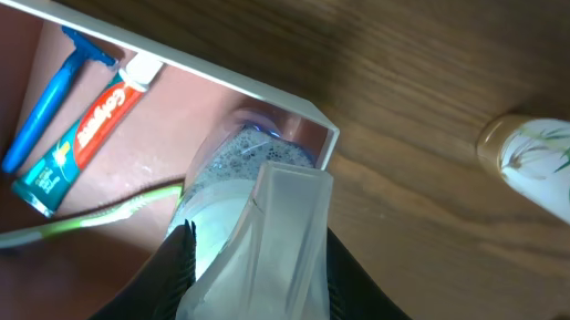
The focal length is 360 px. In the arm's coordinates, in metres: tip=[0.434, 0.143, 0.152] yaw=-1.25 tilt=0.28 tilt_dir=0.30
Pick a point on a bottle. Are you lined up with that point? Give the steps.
Bottle: at (546, 153)
Going straight down, the gripper lands at: (252, 254)
Gap right in the picture ~ 0.159 m
Gap up in the picture ~ 0.004 m
Picture right, in the arm's axes = (cos(yaw), sin(yaw)) = (cos(-1.25), sin(-1.25)) = (0.315, -0.949)
Picture up, in the arm's axes = (-sin(yaw), cos(yaw)) = (0.949, 0.315)
Move = gap right * picture right + gap up * picture up = 0.159 * (0.315, -0.949) + 0.004 * (0.949, 0.315) = (0.054, -0.150) m
New position = tip + move = (0.434, 0.143) + (0.054, -0.150) = (0.488, -0.007) m
Length of the move = sqrt(0.054**2 + (-0.150)**2) = 0.159 m
Lined up (within 0.02 m)? 0.159 >= 0.02, so no
